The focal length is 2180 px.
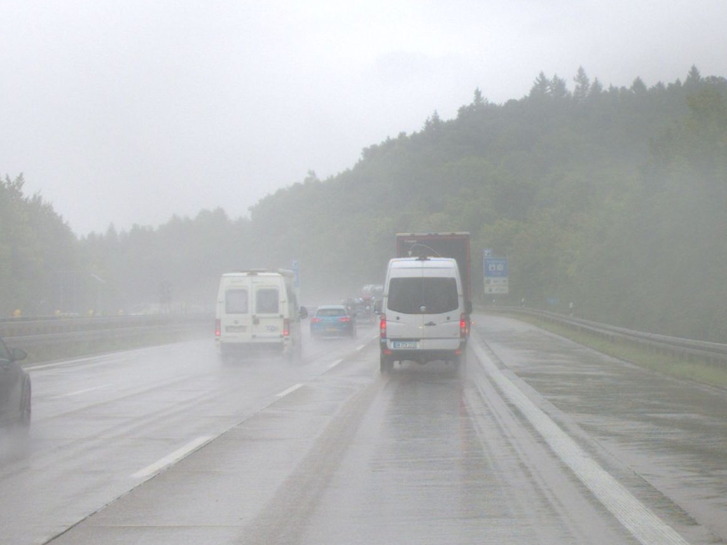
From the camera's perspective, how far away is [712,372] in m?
43.2

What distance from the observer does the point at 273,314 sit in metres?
55.6

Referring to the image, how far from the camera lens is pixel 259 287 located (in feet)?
182

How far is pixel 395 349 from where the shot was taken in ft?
157

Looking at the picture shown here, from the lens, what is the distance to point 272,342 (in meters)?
55.8

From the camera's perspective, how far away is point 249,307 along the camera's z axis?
55.6m

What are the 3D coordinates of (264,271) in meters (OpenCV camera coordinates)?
(-2.52, -0.04, 55.65)

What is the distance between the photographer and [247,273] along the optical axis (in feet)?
183

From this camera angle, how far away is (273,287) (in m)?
55.7

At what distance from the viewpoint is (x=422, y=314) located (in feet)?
158
